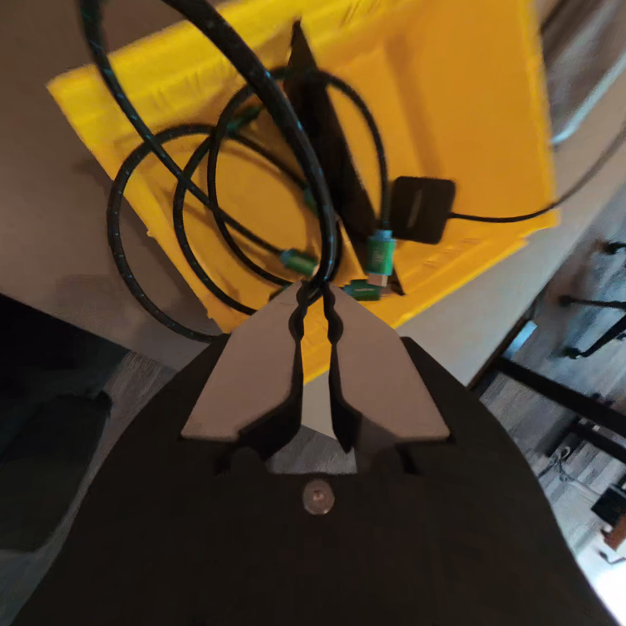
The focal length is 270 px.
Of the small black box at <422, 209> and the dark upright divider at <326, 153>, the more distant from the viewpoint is the small black box.
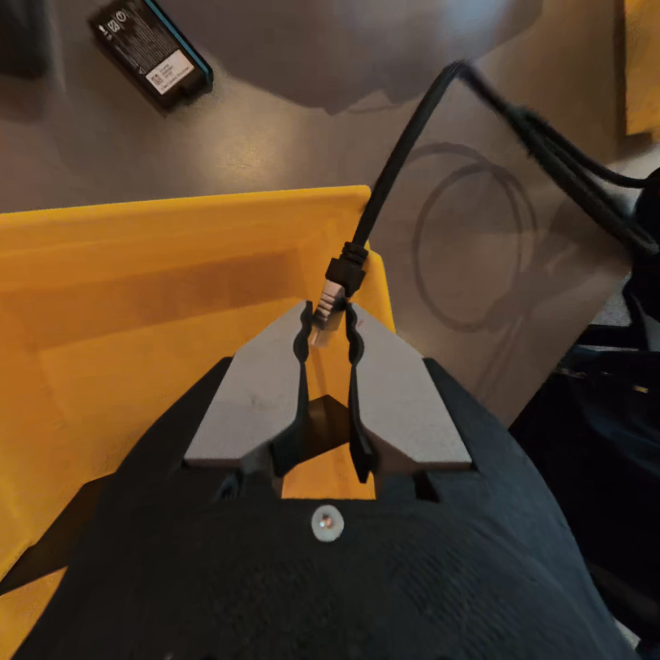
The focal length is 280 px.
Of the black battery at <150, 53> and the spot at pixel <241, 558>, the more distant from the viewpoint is the black battery at <150, 53>.
